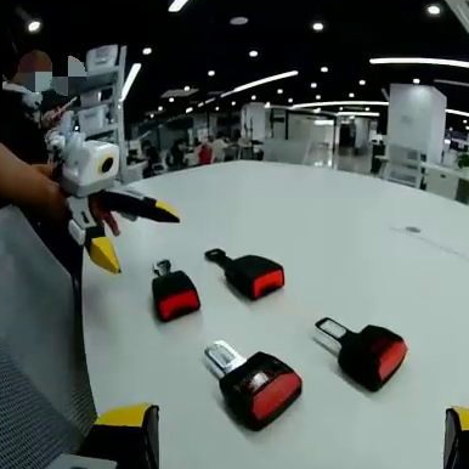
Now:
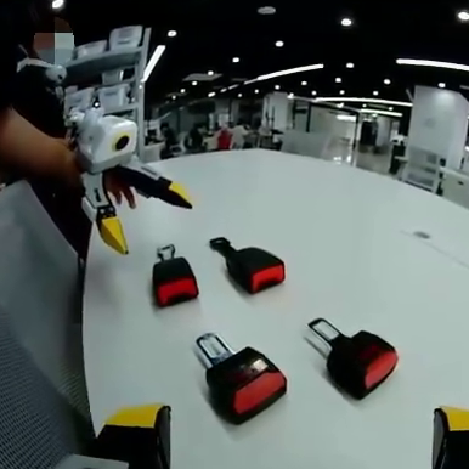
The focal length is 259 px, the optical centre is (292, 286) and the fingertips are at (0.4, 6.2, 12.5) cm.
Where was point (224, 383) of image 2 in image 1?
[240, 390]
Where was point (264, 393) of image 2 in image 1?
[281, 395]
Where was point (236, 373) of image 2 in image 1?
[251, 379]
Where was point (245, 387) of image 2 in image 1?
[261, 391]
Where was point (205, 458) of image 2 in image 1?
[228, 467]
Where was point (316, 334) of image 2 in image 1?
[324, 333]
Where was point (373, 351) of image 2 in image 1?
[383, 344]
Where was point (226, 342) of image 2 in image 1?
[235, 349]
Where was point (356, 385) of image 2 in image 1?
[370, 379]
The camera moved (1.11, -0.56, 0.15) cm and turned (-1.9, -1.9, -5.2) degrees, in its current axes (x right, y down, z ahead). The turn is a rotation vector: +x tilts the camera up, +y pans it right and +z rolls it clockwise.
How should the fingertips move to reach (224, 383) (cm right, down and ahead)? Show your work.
In image 1: (240, 390)
Lens distortion: too large to triangulate
Estimated depth: about 17.0 cm
Right of the camera: about -4.9 cm
Down from the camera: about 6.9 cm
From the fingertips = (right, down, depth) - fingertips = (-4.9, 6.9, 17.0) - (0.4, 6.2, 12.5) = (-5.3, 0.7, 4.5) cm
Between the fingers? no
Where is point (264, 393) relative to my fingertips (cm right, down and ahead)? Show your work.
In image 1: (281, 395)
Lens distortion: small
Corrected for the turn = (281, 395) rotated by (1.9, 1.9, 5.2) degrees = (280, 384)
Disparity in x = 280 - 264 = 16 px
Pixels from centre = 280 - 292 = -12 px
Depth = (focal length * move right - pixels from centre * move ahead) / disparity = (259 * 1.11 - (-12) * 0.15) / 16 = (287.49 - (-1.8)) / 16 = 289.29 / 16 = 18.1 cm
Right of the camera: about -2.1 cm
Down from the camera: about 8.0 cm
From the fingertips = (right, down, depth) - fingertips = (-2.1, 8.0, 18.1) - (0.4, 6.2, 12.5) = (-2.5, 1.8, 5.6) cm
Between the fingers? no
